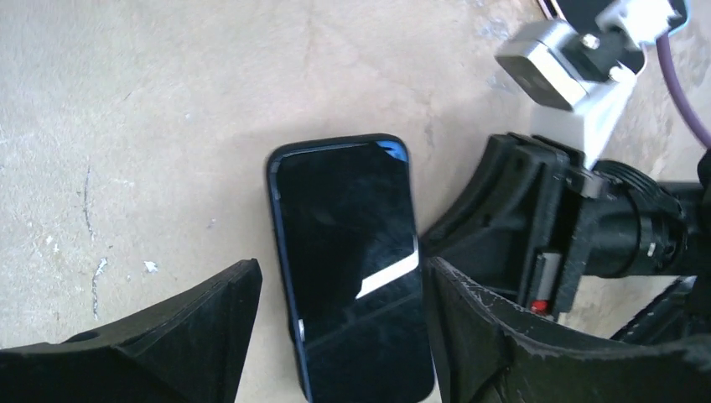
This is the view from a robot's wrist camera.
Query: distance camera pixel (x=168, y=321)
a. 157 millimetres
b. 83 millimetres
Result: b.
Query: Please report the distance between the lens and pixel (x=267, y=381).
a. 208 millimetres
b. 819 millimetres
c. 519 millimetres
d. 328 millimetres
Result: a.
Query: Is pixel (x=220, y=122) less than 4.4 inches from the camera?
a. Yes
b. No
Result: b.
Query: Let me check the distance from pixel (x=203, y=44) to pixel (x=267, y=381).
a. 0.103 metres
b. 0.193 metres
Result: b.
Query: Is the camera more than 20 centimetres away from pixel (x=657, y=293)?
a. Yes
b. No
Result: a.
